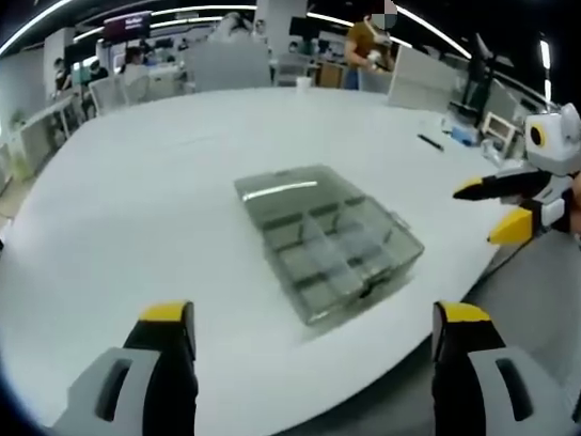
Input: How much distance separates the camera from the point at column 296, row 293?
(A) 29.8cm
(B) 20.0cm
Output: (B) 20.0cm
Input: How much distance separates the camera from the point at column 137, row 139?
(A) 51.7cm
(B) 103.3cm
Output: (A) 51.7cm
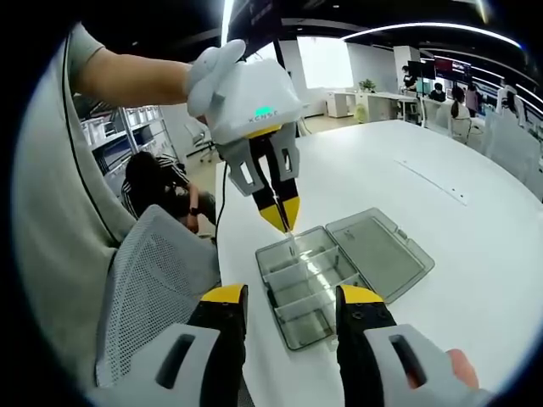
Input: How much distance separates the camera from the point at column 145, row 247?
(A) 21.5cm
(B) 92.8cm
(C) 44.6cm
Output: (A) 21.5cm
Input: How much distance separates the camera from the point at column 222, row 172?
(A) 68.3cm
(B) 11.6cm
(C) 21.0cm
(D) 37.8cm
Output: (A) 68.3cm
